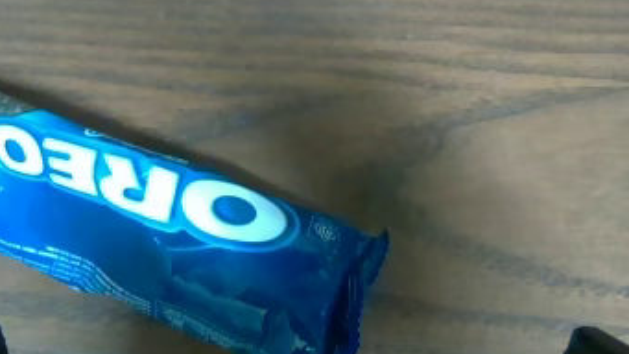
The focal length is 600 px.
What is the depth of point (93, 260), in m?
0.165
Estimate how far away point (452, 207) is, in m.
0.202
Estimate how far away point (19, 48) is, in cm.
22.4
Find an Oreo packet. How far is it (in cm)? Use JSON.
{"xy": [240, 266], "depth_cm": 15.8}
